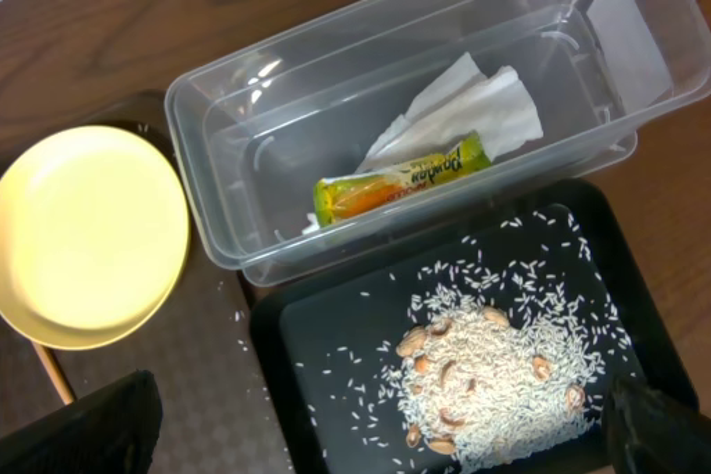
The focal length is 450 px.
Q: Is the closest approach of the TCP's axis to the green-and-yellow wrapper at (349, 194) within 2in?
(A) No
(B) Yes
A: B
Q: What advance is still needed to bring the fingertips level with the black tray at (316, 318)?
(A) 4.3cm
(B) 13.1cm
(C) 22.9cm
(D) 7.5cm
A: C
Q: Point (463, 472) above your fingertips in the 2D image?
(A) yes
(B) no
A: B
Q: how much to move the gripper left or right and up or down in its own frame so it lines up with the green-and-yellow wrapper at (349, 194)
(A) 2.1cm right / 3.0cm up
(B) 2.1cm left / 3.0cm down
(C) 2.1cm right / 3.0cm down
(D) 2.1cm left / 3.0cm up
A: B
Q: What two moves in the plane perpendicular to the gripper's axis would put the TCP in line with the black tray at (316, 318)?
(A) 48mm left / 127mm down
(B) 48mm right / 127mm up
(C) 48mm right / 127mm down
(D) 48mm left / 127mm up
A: A
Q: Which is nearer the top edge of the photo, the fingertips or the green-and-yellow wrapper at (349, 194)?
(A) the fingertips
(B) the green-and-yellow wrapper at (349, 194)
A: B
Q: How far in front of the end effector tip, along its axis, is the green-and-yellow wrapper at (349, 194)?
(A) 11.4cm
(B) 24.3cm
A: B
